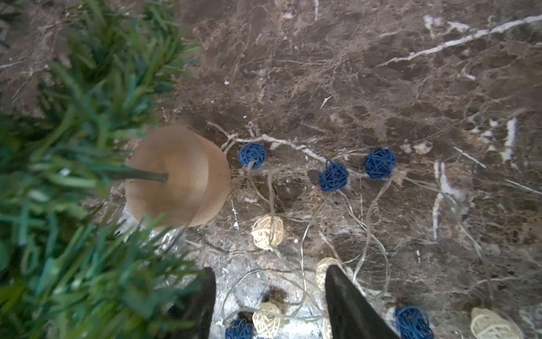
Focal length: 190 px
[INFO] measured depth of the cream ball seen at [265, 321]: 7.5 inches
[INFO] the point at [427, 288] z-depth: 6.9 inches
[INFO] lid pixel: Can't see any lid
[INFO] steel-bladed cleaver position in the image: Not in this picture
